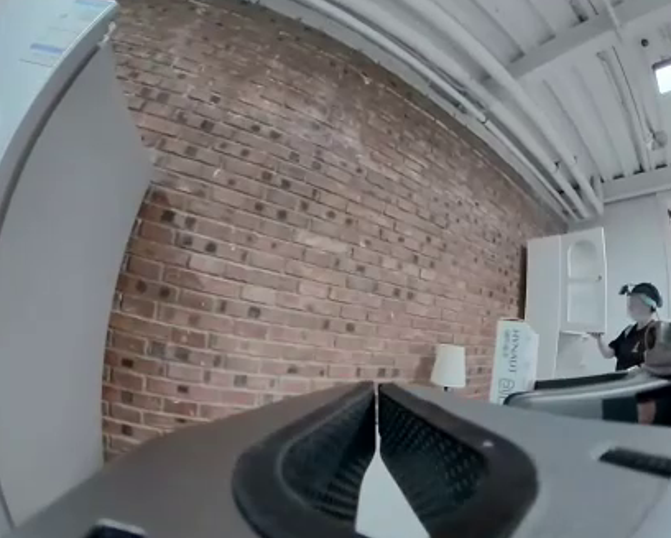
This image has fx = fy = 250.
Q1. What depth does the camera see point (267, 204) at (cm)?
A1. Looking through the camera, point (267, 204) is about 87.1 cm away.

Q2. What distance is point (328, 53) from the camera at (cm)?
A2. Looking through the camera, point (328, 53) is about 102.1 cm away.

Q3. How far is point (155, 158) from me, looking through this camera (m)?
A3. Along the camera's viewing axis, point (155, 158) is 0.722 m out.

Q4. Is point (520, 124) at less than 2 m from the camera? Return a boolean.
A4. True

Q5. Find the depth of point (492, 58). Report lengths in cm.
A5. Point (492, 58) sits 87.2 cm from the camera.

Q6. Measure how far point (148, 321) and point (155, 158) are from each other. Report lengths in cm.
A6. As the crow flies, point (148, 321) to point (155, 158) is 52.7 cm.

